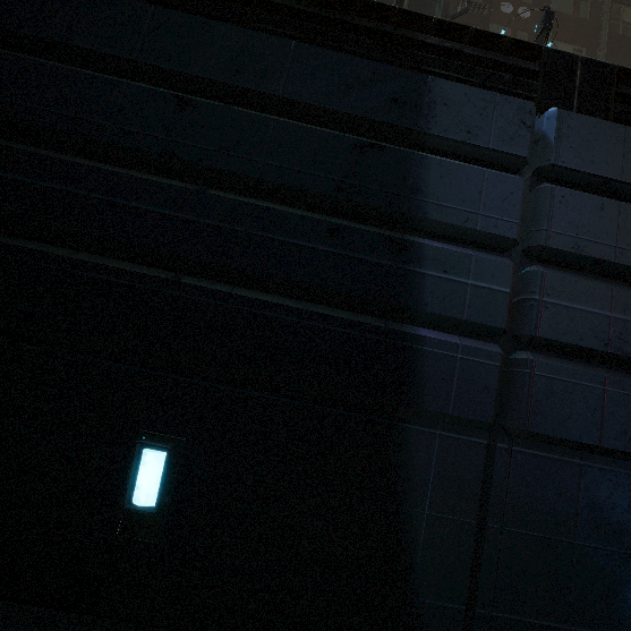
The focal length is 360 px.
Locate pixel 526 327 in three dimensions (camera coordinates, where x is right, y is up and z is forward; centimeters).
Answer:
(211, -12, 352)

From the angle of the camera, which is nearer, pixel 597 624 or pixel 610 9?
pixel 597 624

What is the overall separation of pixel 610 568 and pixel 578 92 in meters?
5.52

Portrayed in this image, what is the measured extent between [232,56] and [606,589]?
647cm

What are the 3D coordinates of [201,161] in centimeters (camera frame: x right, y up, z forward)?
(-112, 151, 368)

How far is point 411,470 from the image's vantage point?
11.1 ft

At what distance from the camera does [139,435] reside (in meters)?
3.37

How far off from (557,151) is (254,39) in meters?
3.45

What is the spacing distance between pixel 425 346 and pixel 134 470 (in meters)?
2.87

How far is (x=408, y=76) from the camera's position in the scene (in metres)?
3.97

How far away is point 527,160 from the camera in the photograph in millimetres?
3875

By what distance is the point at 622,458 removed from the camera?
334cm

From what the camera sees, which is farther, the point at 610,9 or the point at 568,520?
the point at 610,9

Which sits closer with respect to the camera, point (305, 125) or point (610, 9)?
point (305, 125)

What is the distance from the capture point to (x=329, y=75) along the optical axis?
393cm

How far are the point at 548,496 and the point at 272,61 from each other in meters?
5.23

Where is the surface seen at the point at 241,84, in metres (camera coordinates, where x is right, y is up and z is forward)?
(-0.75, 2.38, 3.87)

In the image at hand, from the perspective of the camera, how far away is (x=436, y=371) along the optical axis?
3369mm

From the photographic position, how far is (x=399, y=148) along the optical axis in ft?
12.5

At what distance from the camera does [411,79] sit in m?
3.96

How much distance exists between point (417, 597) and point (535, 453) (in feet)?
5.78
